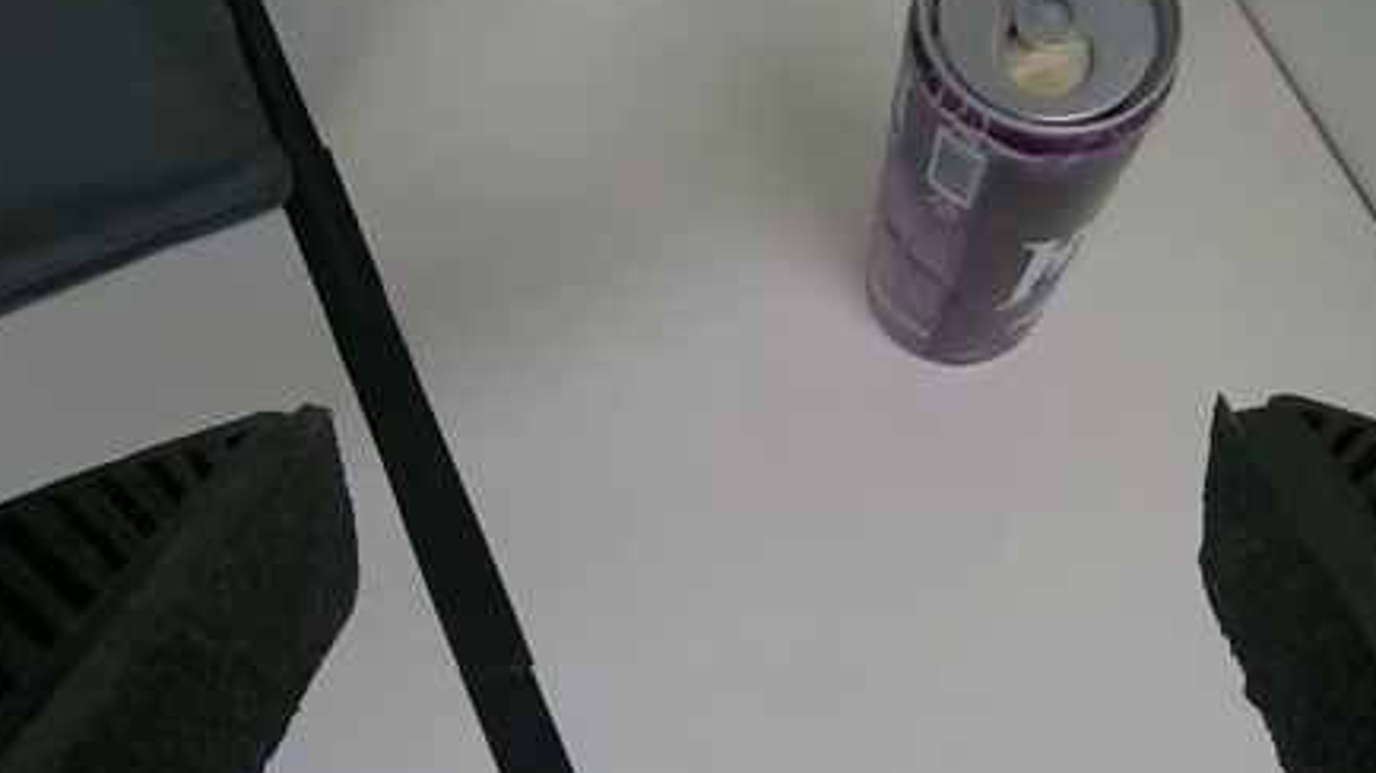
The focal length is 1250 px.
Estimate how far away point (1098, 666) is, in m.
0.36
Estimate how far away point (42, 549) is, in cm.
8.8
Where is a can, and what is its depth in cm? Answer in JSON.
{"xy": [1009, 156], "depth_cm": 25.2}
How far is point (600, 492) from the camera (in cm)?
36.8
